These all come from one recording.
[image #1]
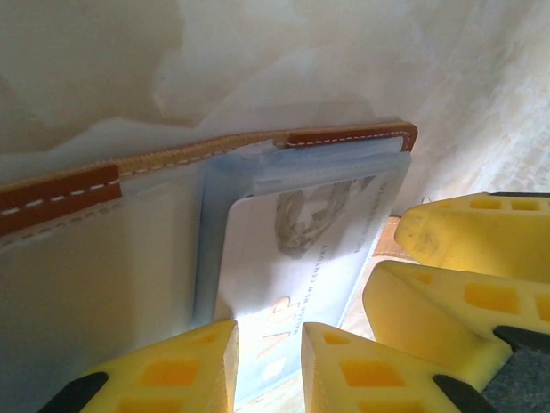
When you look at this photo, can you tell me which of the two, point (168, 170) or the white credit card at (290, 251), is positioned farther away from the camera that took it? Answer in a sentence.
Of the two, point (168, 170) and the white credit card at (290, 251), the farther is the white credit card at (290, 251).
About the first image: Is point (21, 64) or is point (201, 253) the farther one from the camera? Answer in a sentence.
Depth comparison of point (21, 64) and point (201, 253): the farther is point (201, 253).
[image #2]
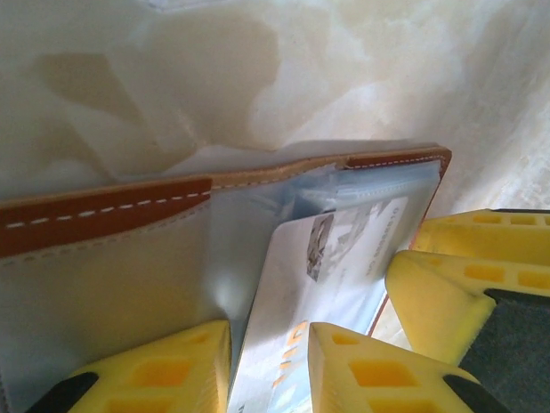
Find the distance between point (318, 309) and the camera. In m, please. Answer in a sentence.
From where the picture was taken, point (318, 309) is about 0.106 metres away.
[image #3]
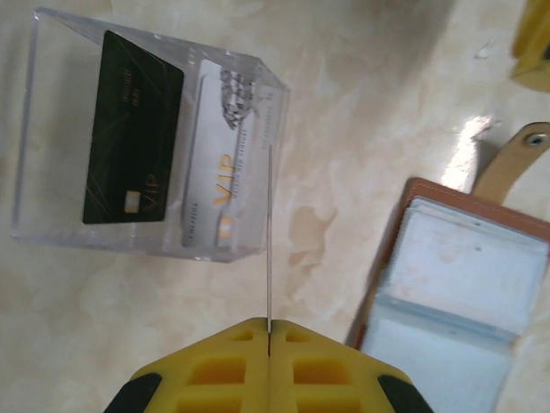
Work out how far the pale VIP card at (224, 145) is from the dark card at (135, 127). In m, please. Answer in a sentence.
The distance of the pale VIP card at (224, 145) from the dark card at (135, 127) is about 0.044 metres.
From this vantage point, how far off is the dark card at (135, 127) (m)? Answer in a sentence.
From the viewpoint of this photo, the dark card at (135, 127) is 0.167 metres away.
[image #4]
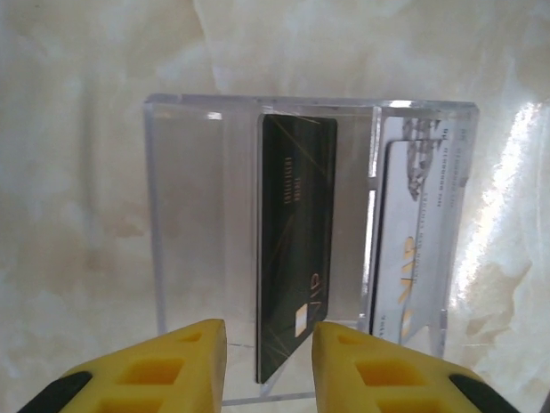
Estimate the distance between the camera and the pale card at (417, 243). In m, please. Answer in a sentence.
The camera is separated from the pale card at (417, 243) by 0.139 metres.
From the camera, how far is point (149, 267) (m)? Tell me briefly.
In camera coordinates, point (149, 267) has a depth of 0.173 metres.
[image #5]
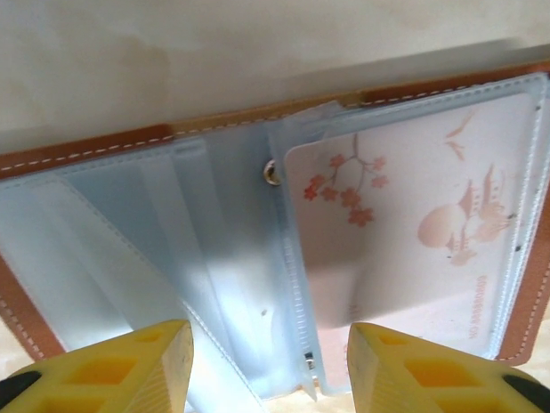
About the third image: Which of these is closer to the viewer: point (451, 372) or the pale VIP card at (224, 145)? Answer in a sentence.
Between the pale VIP card at (224, 145) and point (451, 372), the nearer to the camera turns out to be the pale VIP card at (224, 145).
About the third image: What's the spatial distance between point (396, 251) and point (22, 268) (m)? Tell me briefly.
The 3D distance between point (396, 251) and point (22, 268) comes to 0.235 metres.
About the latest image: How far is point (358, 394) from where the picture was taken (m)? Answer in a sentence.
Relative to the camera, point (358, 394) sits at a depth of 0.083 metres.
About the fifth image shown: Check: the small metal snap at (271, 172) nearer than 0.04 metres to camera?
No.
